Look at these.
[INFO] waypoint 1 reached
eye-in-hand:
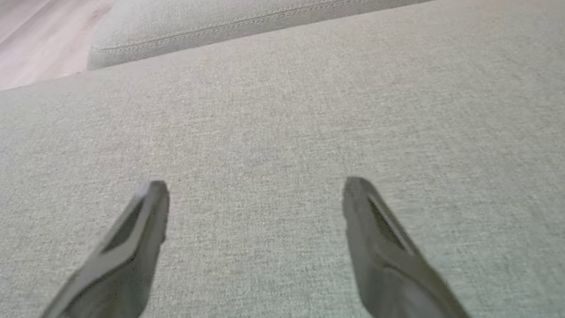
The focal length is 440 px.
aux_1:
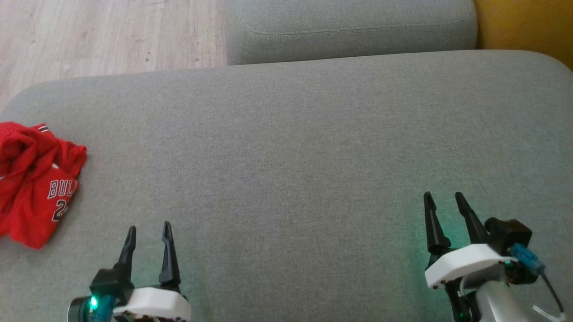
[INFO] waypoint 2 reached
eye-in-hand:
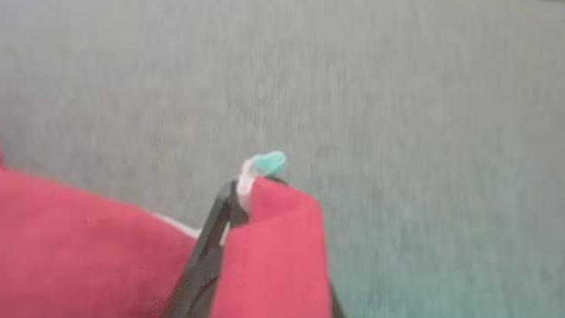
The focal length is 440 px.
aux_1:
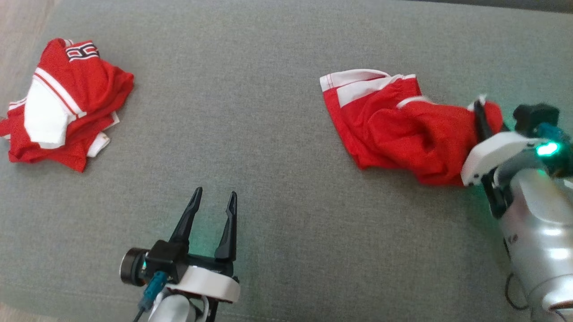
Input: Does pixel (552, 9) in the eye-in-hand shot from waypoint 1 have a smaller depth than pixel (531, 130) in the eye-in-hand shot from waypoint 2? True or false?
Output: False
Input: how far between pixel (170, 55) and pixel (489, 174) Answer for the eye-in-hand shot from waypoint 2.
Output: 13.8 cm
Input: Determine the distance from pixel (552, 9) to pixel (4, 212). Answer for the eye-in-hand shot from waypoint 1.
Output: 39.1 cm
